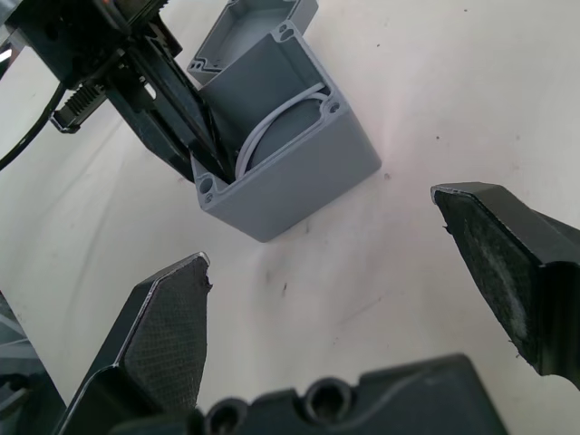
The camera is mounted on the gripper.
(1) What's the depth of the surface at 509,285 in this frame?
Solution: 0.070 m
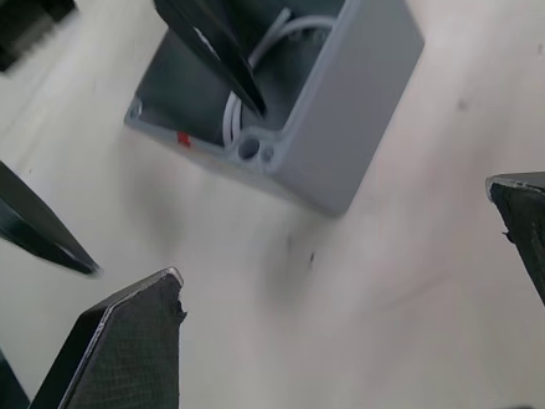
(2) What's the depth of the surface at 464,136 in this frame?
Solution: 0.154 m
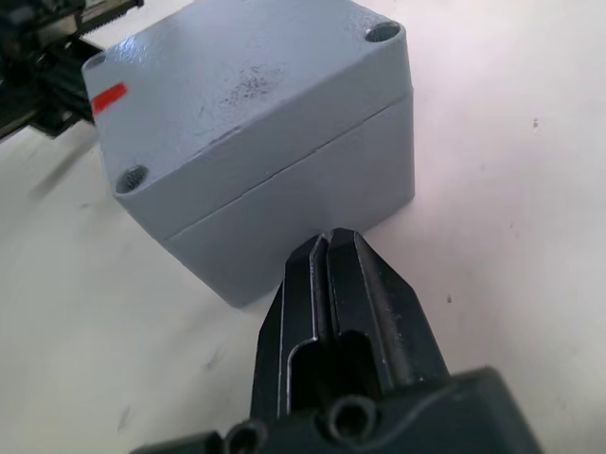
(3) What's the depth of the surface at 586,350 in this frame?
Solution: 0.088 m
